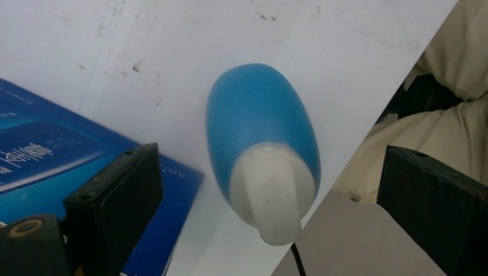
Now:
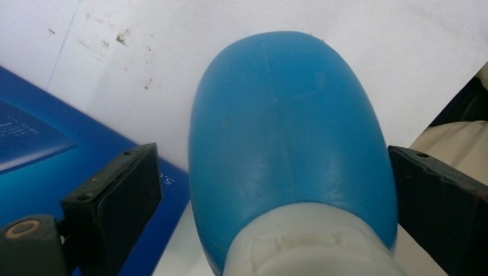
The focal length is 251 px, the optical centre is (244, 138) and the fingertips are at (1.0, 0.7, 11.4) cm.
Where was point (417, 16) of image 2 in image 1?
[359, 34]
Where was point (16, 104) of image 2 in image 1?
[62, 123]
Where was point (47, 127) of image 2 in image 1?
[87, 139]
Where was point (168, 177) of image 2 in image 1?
[181, 174]
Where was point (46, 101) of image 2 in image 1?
[80, 120]
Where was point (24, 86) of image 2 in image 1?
[62, 111]
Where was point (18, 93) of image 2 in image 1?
[61, 116]
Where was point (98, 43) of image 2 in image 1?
[118, 73]
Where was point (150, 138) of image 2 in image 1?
[163, 143]
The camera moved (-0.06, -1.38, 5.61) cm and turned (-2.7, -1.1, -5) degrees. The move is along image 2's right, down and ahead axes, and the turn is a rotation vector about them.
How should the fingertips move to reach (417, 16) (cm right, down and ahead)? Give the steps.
Match in image 1: (359, 34)
Lens distortion: small
Without the rotation = (359, 34) rotated by (2.7, 1.1, 5) degrees = (377, 30)
Parallax in x = 377 - 417 = -40 px
Pixels from centre = 377 - 244 = 133 px
Depth = (focal length * move right - pixels from centre * move ahead) / parallax = (251 * (-0.06) - 133 * 5.61) / (-40) = (-15.06 - 746.13) / (-40) = -761.19 / (-40) = 19.0 cm
Right of the camera: about 13.3 cm
Down from the camera: about -9.3 cm
From the fingertips = (right, down, depth) - fingertips = (13.3, -9.3, 19.0) - (1.0, 0.7, 11.4) = (12.3, -10.0, 7.6) cm
Between the fingers? no
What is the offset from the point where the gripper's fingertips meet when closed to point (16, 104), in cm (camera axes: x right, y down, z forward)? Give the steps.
Match in image 1: (62, 123)
Lens distortion: small
Without the rotation = (62, 123) rotated by (2.7, 1.1, 5) degrees = (71, 96)
Parallax in x = 71 - 16 = 55 px
Pixels from centre = 71 - 244 = -173 px
Depth = (focal length * move right - pixels from centre * move ahead) / parallax = (251 * (-0.06) - (-173) * 5.61) / 55 = (-15.06 - (-970.53)) / 55 = 955.47 / 55 = 17.4 cm
Right of the camera: about -16.0 cm
Down from the camera: about -2.4 cm
From the fingertips = (right, down, depth) - fingertips = (-16.0, -2.4, 17.4) - (1.0, 0.7, 11.4) = (-17.0, -3.1, 6.0) cm
Between the fingers? no
